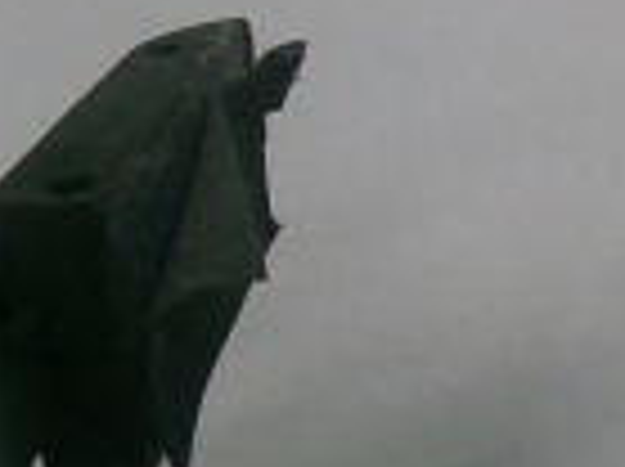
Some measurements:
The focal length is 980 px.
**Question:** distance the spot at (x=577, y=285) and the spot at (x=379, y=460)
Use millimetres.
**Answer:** 41 mm

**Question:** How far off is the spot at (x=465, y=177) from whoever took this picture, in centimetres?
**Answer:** 16.3 cm

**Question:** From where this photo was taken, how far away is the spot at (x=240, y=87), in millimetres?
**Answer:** 106 mm

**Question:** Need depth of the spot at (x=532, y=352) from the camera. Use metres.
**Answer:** 0.143 m

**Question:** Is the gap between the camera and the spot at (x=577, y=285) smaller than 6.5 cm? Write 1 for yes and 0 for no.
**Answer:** 0

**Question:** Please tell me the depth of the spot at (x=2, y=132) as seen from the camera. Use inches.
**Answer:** 6.9 in

